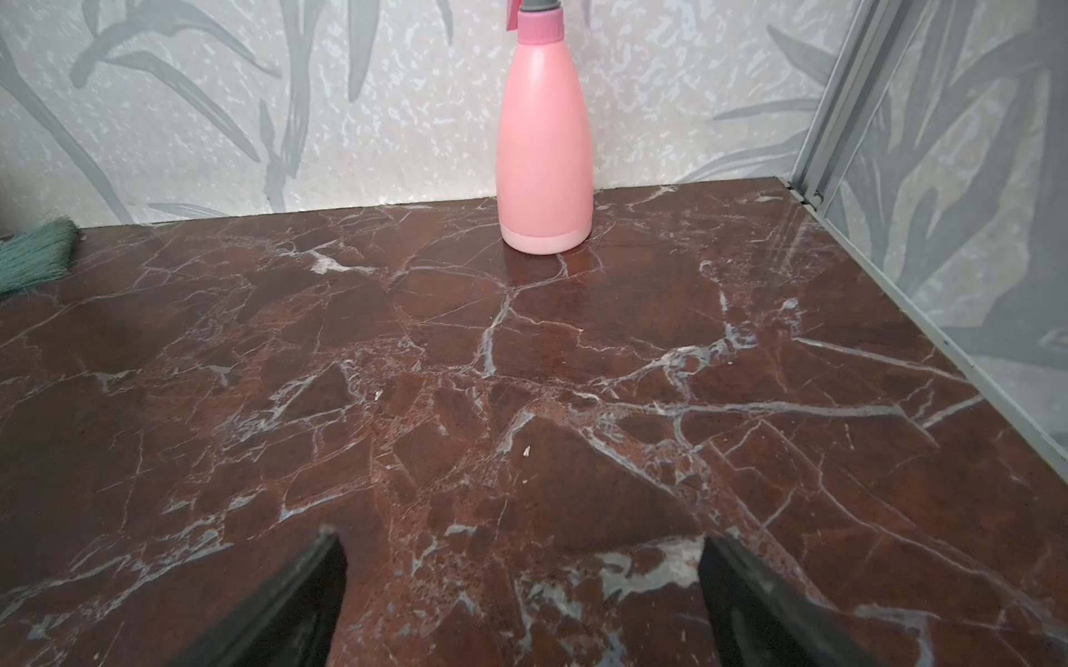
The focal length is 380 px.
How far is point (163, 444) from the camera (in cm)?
23.0
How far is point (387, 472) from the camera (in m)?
0.205
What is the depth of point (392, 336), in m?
0.277
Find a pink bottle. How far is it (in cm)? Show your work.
Position in the image: (543, 140)
Opposite edges: (499, 127), (588, 127)
Apparent span = 588 − 499 = 89 px
Physical span ≈ 6.6 cm
Depth = focal length × physical span / apparent span = 380 × 6.6 / 89 = 28.2 cm
